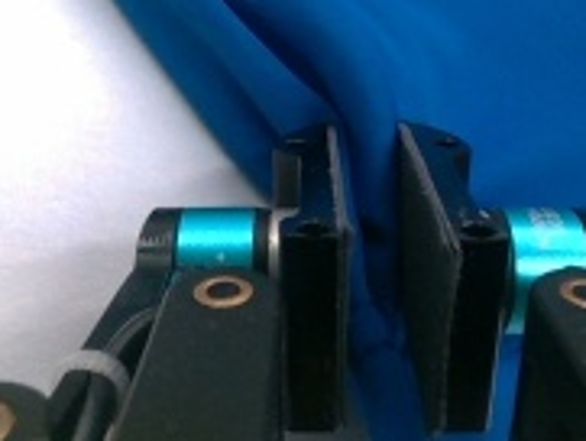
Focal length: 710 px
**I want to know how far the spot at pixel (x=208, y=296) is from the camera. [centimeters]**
about 7.4 centimeters

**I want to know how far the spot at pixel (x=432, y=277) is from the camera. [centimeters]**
about 8.8 centimeters

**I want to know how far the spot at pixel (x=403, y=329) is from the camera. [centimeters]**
about 10.3 centimeters

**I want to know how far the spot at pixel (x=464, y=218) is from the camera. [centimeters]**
about 8.2 centimeters

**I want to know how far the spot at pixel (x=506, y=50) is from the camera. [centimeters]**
about 15.7 centimeters

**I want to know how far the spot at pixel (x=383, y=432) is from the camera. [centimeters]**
about 10.8 centimeters

